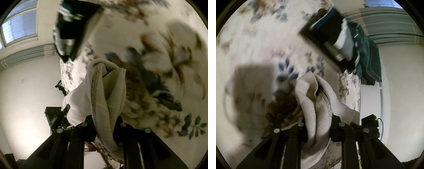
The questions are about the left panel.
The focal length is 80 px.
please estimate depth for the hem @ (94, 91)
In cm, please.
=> about 9 centimeters
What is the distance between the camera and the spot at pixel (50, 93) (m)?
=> about 1.69 meters
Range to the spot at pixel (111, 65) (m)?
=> about 0.12 meters
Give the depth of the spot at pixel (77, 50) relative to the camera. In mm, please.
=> about 340 millimeters
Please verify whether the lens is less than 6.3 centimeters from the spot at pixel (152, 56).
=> no
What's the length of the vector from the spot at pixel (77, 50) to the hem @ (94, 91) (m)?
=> about 0.33 meters
